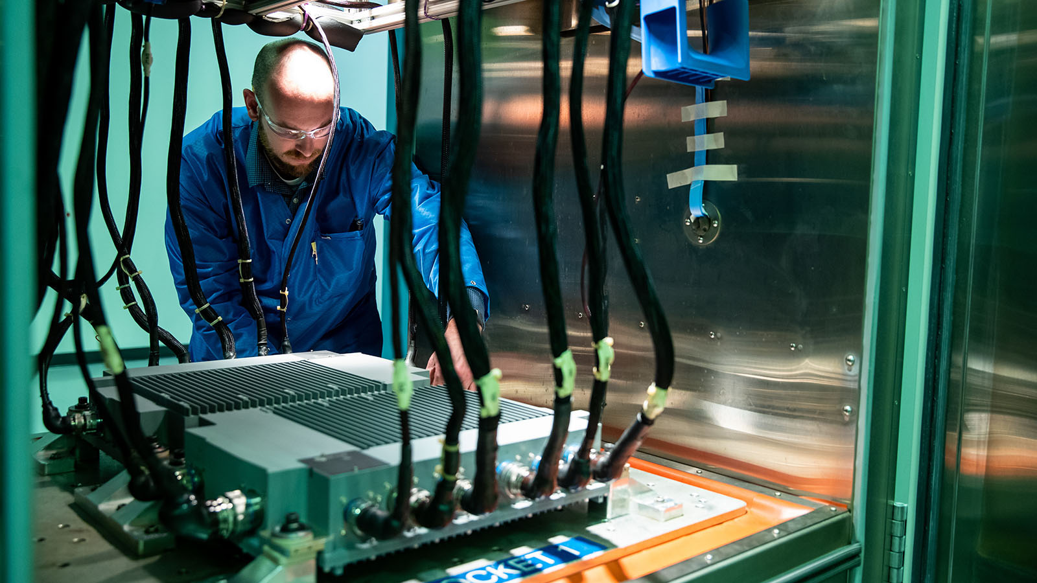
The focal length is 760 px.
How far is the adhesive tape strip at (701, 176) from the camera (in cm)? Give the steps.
Edge pixels: (666, 179), (737, 170)
Real size ≈ 10.2 cm
Apparent size = √((737 − 666)² + (179 − 170)²) = 72 px
Depth = focal length × real size / apparent size = 760 × 10.2 / 72 = 107.7 cm
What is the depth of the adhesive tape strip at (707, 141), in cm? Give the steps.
Edge pixels: (686, 144), (724, 140)
Real size ≈ 5.4 cm
Apparent size = √((724 − 686)² + (144 − 140)²) = 38 px
Depth = focal length × real size / apparent size = 760 × 5.4 / 38 = 108.0 cm
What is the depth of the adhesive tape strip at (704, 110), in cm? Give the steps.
Edge pixels: (681, 114), (727, 107)
Real size ≈ 6.6 cm
Apparent size = √((727 − 681)² + (114 − 107)²) = 47 px
Depth = focal length × real size / apparent size = 760 × 6.6 / 47 = 106.7 cm
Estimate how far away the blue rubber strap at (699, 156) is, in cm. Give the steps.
Edge pixels: (699, 86), (697, 217)
Real size ≈ 18.8 cm
Apparent size = √((699 − 697)² + (217 − 86)²) = 131 px
Depth = focal length × real size / apparent size = 760 × 18.8 / 131 = 109.1 cm
